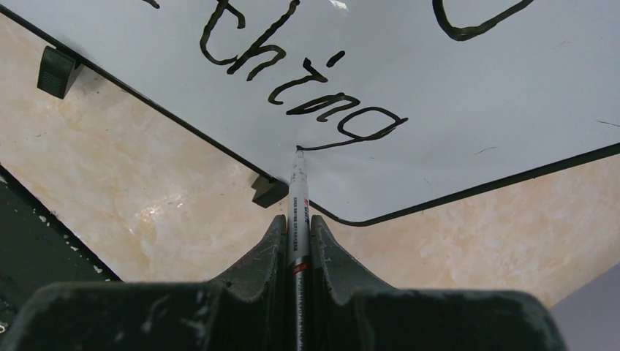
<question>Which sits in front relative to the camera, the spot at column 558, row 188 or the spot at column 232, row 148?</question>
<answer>The spot at column 232, row 148.</answer>
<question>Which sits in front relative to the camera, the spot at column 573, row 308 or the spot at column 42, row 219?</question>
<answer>The spot at column 42, row 219.</answer>
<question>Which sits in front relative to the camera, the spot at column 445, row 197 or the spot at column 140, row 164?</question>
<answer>The spot at column 445, row 197.</answer>
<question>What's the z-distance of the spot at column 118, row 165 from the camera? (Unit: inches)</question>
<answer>About 9 inches.</answer>
